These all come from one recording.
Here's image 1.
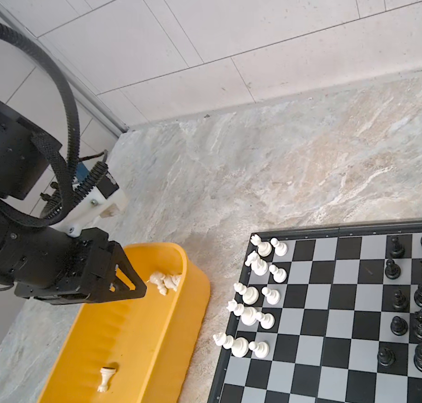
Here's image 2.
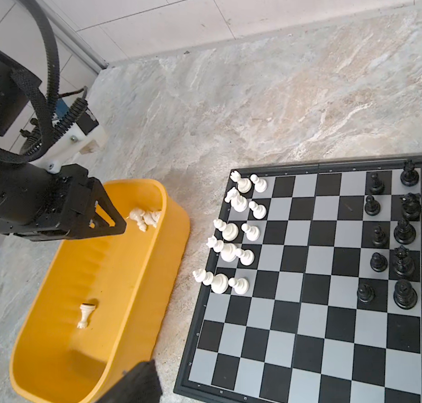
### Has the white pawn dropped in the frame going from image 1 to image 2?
no

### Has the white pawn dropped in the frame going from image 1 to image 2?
no

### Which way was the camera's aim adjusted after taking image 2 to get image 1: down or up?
up

